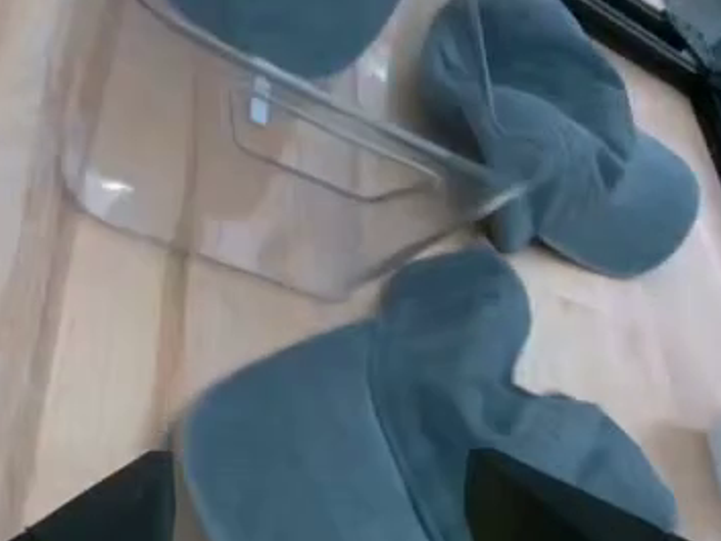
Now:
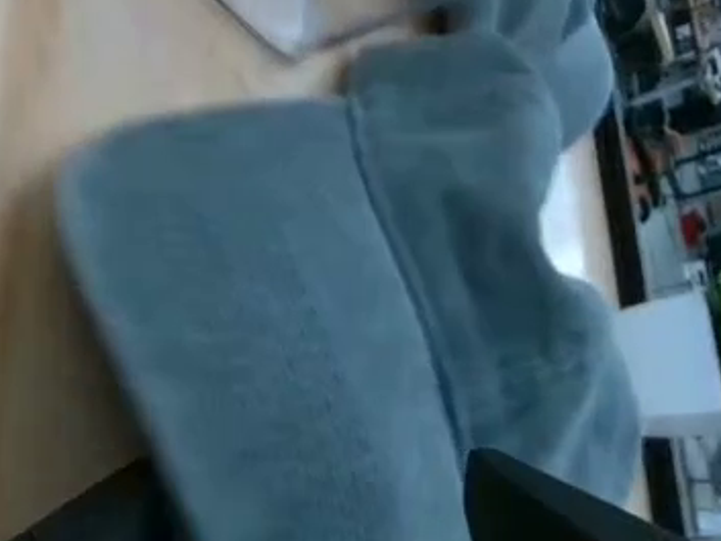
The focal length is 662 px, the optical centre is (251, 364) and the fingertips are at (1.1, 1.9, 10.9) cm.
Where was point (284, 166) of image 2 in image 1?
[309, 389]
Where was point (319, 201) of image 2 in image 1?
[333, 405]
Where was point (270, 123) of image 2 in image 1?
[310, 354]
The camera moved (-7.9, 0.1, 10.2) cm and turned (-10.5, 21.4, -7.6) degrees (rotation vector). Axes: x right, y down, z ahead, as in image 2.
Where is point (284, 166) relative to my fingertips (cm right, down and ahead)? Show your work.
Same point in image 1: (309, 389)
Lens distortion: small
With the camera's turn undone = (309, 389) rotated by (10.5, -21.4, 7.6) degrees = (60, 255)
Parallax in x = 60 - 284 = -224 px
Pixels from centre = 60 - 251 = -191 px
Depth = (focal length * move right - pixels from centre * move ahead) / parallax = (662 * (-7.9) - (-191) * 10.2) / (-224) = (-5229.8 - (-1948.2)) / (-224) = -3281.6 / (-224) = 14.7 cm
Right of the camera = (x - centre x) * depth / focal length = (284 - 251) * 14.7 / 662 = 0.7 cm
Down from the camera = (y - centre y) * depth / focal length = (166 - 364) * 14.7 / 662 = -4.4 cm
From the fingertips = (right, down, depth) - fingertips = (0.7, -4.4, 14.7) - (1.1, 1.9, 10.9) = (-0.4, -6.3, 3.8) cm
Between the fingers? no
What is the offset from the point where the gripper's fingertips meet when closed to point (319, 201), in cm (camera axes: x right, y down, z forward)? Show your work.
Same point in image 1: (333, 405)
Lens distortion: small
With the camera's turn undone = (333, 405) rotated by (10.5, -21.4, 7.6) degrees = (84, 275)
Parallax in x = 84 - 319 = -235 px
Pixels from centre = 84 - 251 = -167 px
Depth = (focal length * move right - pixels from centre * move ahead) / parallax = (662 * (-7.9) - (-167) * 10.2) / (-235) = (-5229.8 - (-1703.4)) / (-235) = -3526.4 / (-235) = 15.0 cm
Right of the camera = (x - centre x) * depth / focal length = (319 - 251) * 15.0 / 662 = 1.5 cm
Down from the camera = (y - centre y) * depth / focal length = (201 - 364) * 15.0 / 662 = -3.7 cm
From the fingertips = (right, down, depth) - fingertips = (1.5, -3.7, 15.0) - (1.1, 1.9, 10.9) = (0.4, -5.6, 4.1) cm
Between the fingers? no
